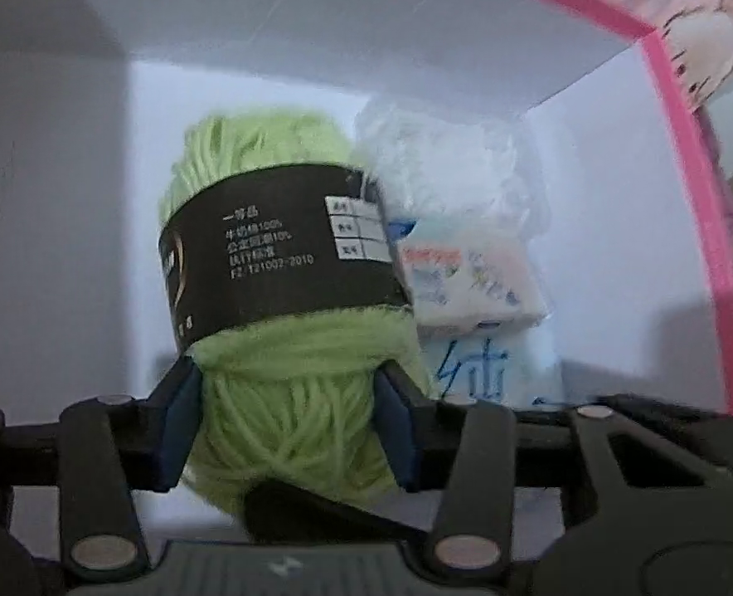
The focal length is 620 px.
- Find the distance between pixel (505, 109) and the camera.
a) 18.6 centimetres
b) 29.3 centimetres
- b
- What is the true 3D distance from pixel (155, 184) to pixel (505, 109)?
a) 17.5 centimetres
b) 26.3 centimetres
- a
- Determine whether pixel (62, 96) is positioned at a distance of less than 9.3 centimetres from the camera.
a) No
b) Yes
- a
